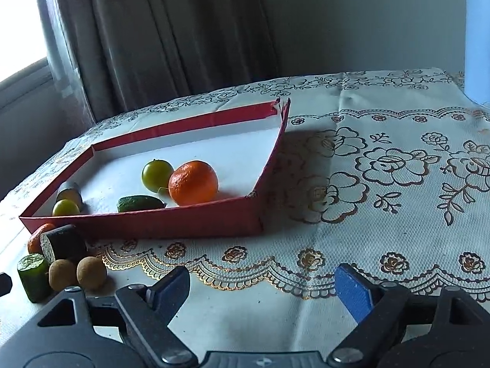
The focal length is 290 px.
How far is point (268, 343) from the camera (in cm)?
14.0
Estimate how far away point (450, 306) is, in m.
0.070
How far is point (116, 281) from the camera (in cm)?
20.3
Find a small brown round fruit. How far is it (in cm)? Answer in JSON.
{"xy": [91, 269], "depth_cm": 19.1}
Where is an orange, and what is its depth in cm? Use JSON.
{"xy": [193, 183], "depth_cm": 23.5}
